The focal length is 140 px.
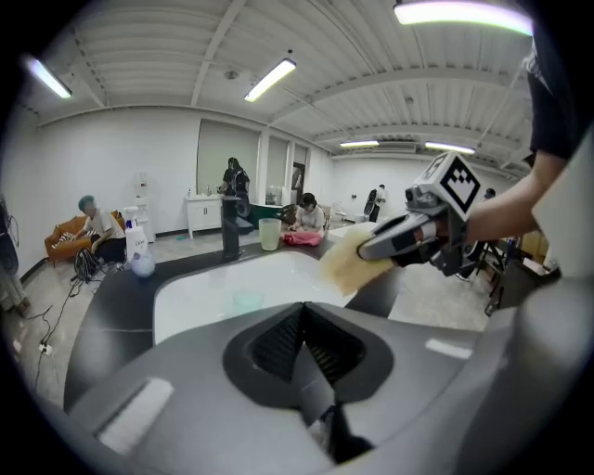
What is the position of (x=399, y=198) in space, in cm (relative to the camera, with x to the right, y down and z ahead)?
(303.1, -117.0, 361.8)

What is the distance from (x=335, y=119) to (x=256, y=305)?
404.6 centimetres

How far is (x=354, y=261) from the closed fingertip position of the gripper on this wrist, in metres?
0.110

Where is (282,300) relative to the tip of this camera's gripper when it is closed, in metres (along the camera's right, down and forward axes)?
(-0.044, 0.085, 0.179)

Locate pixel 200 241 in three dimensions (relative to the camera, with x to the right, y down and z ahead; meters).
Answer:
(-1.851, 0.094, 2.325)

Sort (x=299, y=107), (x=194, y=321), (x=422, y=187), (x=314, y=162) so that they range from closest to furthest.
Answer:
1. (x=422, y=187)
2. (x=194, y=321)
3. (x=299, y=107)
4. (x=314, y=162)

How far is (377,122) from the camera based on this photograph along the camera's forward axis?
100.35 inches

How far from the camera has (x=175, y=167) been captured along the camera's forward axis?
2.123 metres

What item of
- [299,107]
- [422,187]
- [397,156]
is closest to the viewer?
[422,187]

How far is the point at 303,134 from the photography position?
148.15 inches

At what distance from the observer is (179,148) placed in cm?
205.3

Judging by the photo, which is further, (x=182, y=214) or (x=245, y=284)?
(x=182, y=214)

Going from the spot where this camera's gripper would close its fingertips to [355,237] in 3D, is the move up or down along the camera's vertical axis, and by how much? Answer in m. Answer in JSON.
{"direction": "up", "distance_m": 0.052}

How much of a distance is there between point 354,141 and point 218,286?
14.976 feet

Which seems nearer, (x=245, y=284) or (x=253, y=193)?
(x=245, y=284)

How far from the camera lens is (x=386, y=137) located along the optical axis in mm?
3118

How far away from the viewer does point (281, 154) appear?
12.632 ft

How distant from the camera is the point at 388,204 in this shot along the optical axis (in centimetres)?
387.2

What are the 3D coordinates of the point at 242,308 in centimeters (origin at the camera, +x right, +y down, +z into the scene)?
(-11.5, 14.7, 25.6)

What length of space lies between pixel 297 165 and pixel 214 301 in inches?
189.55

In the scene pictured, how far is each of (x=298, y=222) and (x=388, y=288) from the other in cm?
197.7

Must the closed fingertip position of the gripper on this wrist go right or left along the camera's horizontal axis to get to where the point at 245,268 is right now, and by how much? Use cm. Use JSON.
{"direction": "left", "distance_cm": 16.2}

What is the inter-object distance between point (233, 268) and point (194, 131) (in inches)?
140.45

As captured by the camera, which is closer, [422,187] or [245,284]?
[422,187]

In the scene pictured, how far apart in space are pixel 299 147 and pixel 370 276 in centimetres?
501.0

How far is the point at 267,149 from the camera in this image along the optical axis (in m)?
3.401

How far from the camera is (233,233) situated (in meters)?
0.383
